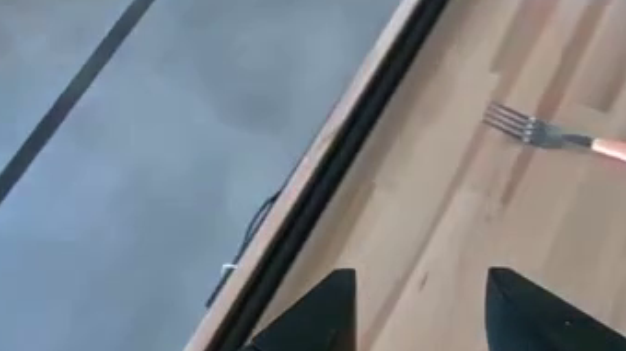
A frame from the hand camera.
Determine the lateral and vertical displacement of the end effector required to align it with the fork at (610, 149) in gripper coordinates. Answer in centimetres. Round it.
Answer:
18 cm right, 8 cm down
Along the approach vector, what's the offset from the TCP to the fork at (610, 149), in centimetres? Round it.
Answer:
38 cm
